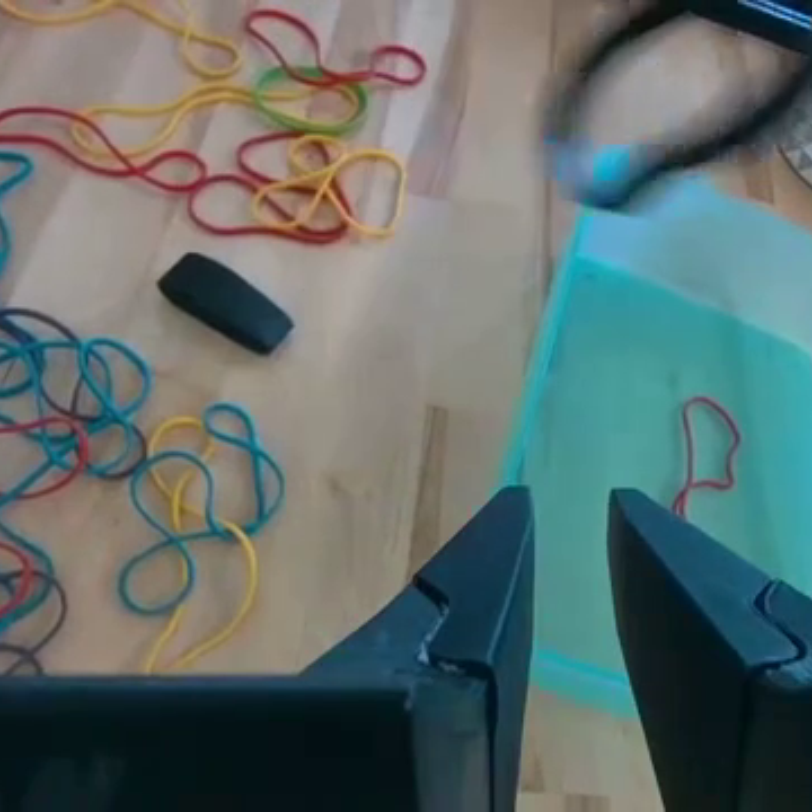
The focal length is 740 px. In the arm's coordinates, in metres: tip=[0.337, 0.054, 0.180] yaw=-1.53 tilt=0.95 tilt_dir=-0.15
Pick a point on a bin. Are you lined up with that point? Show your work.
Bin: at (747, 429)
Spot straight below the gripper: (410, 723)
Gap right in the picture ~ 0.167 m
Gap up in the picture ~ 0.154 m
Picture right, in the arm's axes = (cos(yaw), sin(yaw)) = (cos(-1.53), sin(-1.53)) = (0.041, -0.999)
Picture up, in the arm's axes = (-sin(yaw), cos(yaw)) = (0.999, 0.041)
Move = gap right * picture right + gap up * picture up = 0.167 * (0.041, -0.999) + 0.154 * (0.999, 0.041) = (0.161, -0.161) m
Target = tip + move = (0.337, 0.054) + (0.161, -0.161) = (0.498, -0.107) m
Distance to move = sqrt(0.161**2 + (-0.161)**2) = 0.228 m
Lined up (within 0.02 m)? 0.228 >= 0.02, so no
